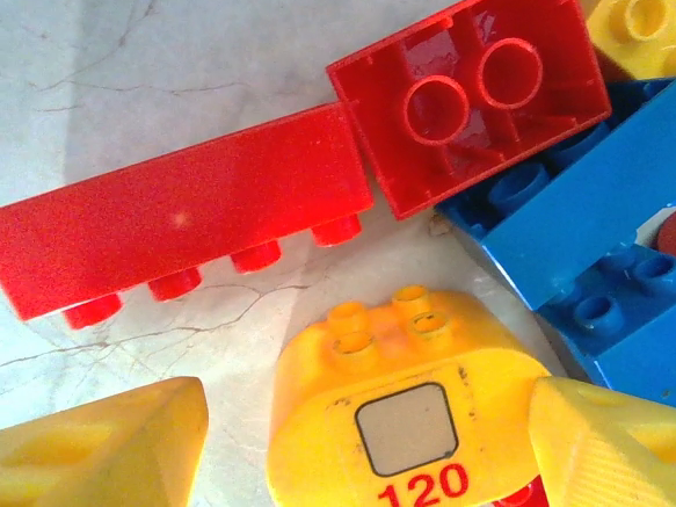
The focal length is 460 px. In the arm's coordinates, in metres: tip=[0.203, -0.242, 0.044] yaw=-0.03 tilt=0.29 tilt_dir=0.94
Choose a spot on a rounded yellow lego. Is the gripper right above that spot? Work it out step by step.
Rounded yellow lego: at (405, 402)
Where the gripper would land: (368, 402)
Offset right in the image ≈ 0.007 m
Offset up in the image ≈ 0.002 m
Image right, in the arm's axes = (cos(yaw), sin(yaw)) = (cos(-0.03), sin(-0.03)) = (1.000, -0.030)
Image up, in the arm's axes = (-sin(yaw), cos(yaw)) = (0.030, 1.000)
Move = offset right × image right + offset up × image up = 0.007 × (1.000, -0.030) + 0.002 × (0.030, 1.000) = (0.007, 0.002) m
Target = tip + move = (0.203, -0.242) + (0.007, 0.002) = (0.210, -0.240) m
Length of the move = √(0.007² + 0.002²) = 0.007 m
Lined up (within 0.02 m)? 0.007 < 0.02, so yes
